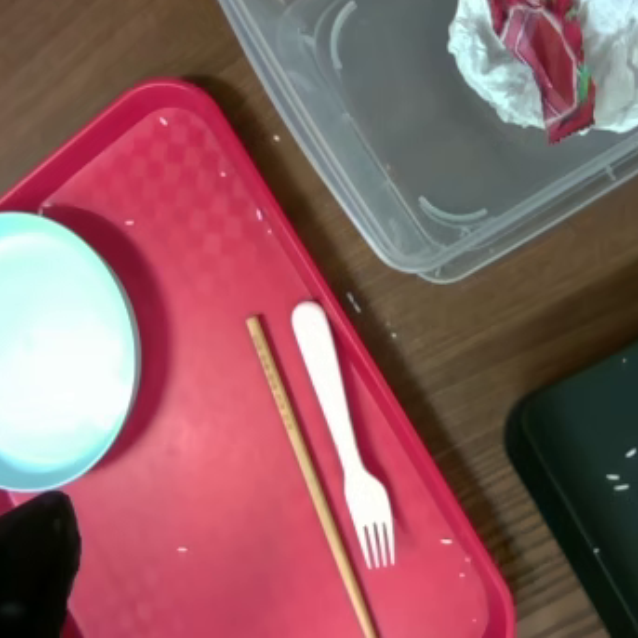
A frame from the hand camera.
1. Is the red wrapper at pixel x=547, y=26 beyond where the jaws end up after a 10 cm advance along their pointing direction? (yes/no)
yes
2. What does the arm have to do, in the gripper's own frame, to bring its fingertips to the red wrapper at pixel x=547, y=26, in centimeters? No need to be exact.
9 cm right; 7 cm up; 25 cm forward.
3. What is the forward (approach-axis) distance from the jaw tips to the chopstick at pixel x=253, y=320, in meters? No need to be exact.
Approx. 0.26 m.
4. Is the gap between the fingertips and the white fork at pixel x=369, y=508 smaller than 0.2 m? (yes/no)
no
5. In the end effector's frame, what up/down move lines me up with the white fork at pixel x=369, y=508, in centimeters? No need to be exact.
19 cm down.
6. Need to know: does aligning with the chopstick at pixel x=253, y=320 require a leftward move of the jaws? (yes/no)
yes
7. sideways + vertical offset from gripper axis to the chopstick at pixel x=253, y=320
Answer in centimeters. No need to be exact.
7 cm left; 9 cm down.
